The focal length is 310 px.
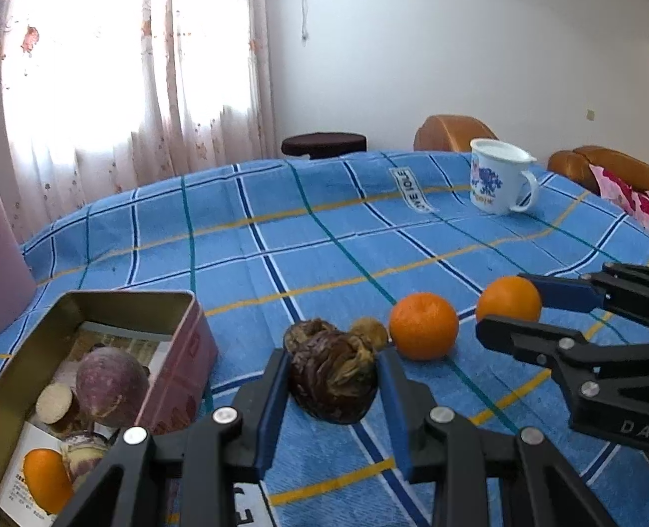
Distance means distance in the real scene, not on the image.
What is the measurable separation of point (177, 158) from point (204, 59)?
682mm

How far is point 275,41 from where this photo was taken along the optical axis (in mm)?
2030

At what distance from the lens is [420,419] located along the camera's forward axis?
0.073 meters

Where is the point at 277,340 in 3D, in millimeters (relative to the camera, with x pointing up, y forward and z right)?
(-54, 210, -33)

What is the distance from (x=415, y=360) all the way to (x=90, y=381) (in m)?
0.198

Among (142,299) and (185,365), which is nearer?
(185,365)

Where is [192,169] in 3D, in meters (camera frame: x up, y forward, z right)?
(0.508, 1.483, -0.711)

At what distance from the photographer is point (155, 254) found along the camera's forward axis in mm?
327

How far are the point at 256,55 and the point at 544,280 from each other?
243.8 centimetres

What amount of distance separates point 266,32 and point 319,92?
27.25 inches

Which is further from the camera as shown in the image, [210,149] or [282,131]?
[282,131]

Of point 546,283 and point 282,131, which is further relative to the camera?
point 282,131

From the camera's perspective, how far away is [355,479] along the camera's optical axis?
12.2 cm

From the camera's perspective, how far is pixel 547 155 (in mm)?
2052

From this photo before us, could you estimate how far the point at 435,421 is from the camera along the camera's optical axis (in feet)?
0.232

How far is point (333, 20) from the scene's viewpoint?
1887 mm

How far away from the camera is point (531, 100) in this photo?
185.7 centimetres
